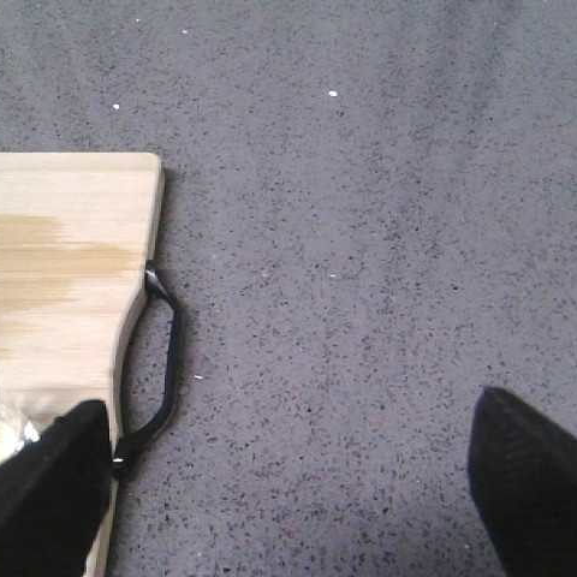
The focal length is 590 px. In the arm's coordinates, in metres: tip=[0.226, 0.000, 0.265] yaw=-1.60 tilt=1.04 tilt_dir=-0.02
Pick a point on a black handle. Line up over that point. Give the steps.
Black handle: at (130, 445)
Where the gripper would land: below the picture
Gap right in the picture ≈ -0.075 m
Gap up in the picture ≈ 0.057 m
Picture right, in the arm's axes = (cos(yaw), sin(yaw)) = (cos(-1.60), sin(-1.60)) = (-0.029, -1.000)
Picture up, in the arm's axes = (-sin(yaw), cos(yaw)) = (1.000, -0.029)
Move = gap right × picture right + gap up × picture up = -0.075 × (-0.029, -1.000) + 0.057 × (1.000, -0.029) = (0.059, 0.073) m
New position = tip + move = (0.226, 0.000) + (0.059, 0.073) = (0.285, 0.073) m
Distance to move = √(0.059² + 0.073²) = 0.094 m
Already lined up (within 0.02 m)? 0.094 ≥ 0.02, so no
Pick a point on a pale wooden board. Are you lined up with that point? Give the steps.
Pale wooden board: at (31, 245)
Where the gripper would land: below the picture
Gap right in the picture ≈ -0.141 m
Gap up in the picture ≈ 0.164 m
Picture right, in the arm's axes = (cos(yaw), sin(yaw)) = (cos(-1.60), sin(-1.60)) = (-0.029, -1.000)
Picture up, in the arm's axes = (-sin(yaw), cos(yaw)) = (1.000, -0.029)
Move = gap right × picture right + gap up × picture up = -0.141 × (-0.029, -1.000) + 0.164 × (1.000, -0.029) = (0.168, 0.136) m
New position = tip + move = (0.226, 0.000) + (0.168, 0.136) = (0.394, 0.136) m
Distance to move = √(0.168² + 0.136²) = 0.216 m
Lined up (within 0.02 m)? 0.216 ≥ 0.02, so no
